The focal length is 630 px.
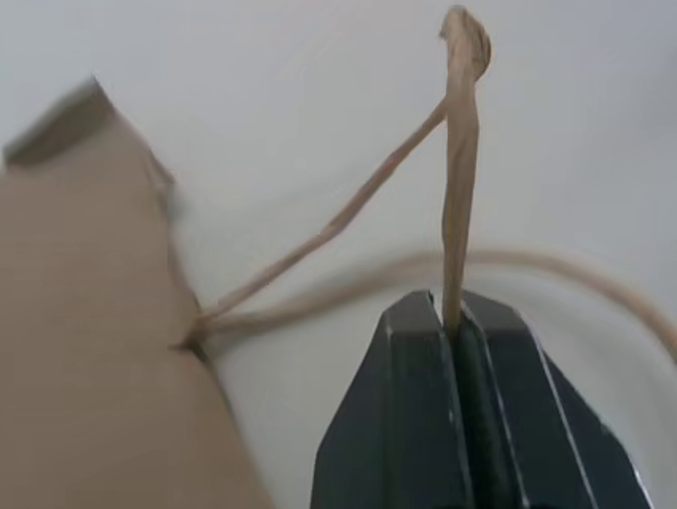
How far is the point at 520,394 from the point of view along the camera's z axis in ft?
0.215

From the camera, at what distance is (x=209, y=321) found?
0.150m

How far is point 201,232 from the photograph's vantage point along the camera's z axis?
0.561 ft

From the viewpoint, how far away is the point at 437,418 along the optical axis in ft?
0.205

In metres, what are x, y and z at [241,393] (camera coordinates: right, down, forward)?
(-0.021, 0.030, 0.138)

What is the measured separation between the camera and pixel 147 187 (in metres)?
0.181

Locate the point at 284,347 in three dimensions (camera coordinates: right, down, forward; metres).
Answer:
(-0.012, 0.021, 0.144)

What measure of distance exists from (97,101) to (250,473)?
0.136 meters

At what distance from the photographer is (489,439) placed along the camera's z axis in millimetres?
62

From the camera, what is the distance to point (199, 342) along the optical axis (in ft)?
0.482

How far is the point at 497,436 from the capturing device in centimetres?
6.2

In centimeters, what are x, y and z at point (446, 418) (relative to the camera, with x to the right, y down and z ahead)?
(1.1, 1.7, 6.3)

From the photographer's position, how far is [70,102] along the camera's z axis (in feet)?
0.670
